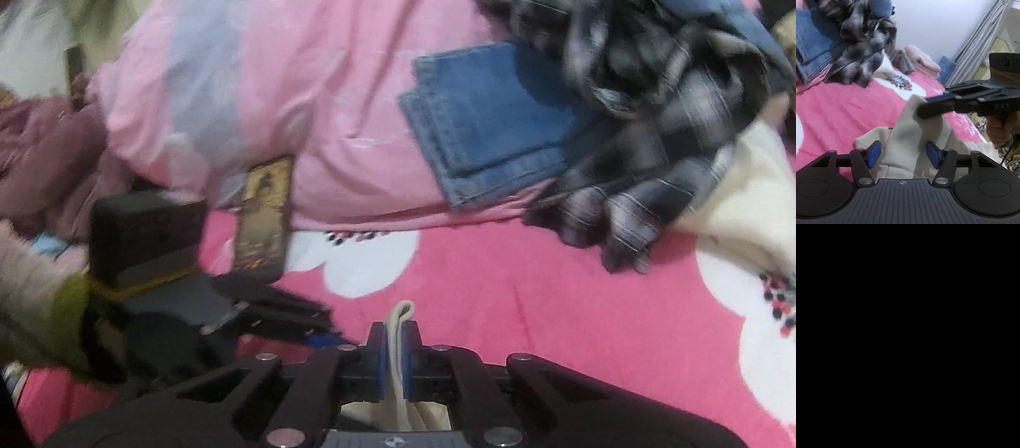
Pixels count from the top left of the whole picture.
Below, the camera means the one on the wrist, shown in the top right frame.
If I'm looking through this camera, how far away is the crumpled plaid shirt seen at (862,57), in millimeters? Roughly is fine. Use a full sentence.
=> In camera coordinates, the crumpled plaid shirt seen at (862,57) has a depth of 277 mm.
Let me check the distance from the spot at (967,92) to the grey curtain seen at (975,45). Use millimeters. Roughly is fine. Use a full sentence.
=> The segment joining the spot at (967,92) and the grey curtain seen at (975,45) has a length of 1915 mm.
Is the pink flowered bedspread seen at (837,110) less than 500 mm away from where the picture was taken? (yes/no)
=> Yes.
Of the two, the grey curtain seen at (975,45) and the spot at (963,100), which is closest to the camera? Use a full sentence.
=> In this photo, of the grey curtain seen at (975,45) and the spot at (963,100), the one closer to the camera is the spot at (963,100).
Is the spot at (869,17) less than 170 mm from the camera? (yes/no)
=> No.
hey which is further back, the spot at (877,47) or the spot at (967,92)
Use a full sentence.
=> Looking at the spot at (877,47) and the spot at (967,92), the one further back is the spot at (877,47).
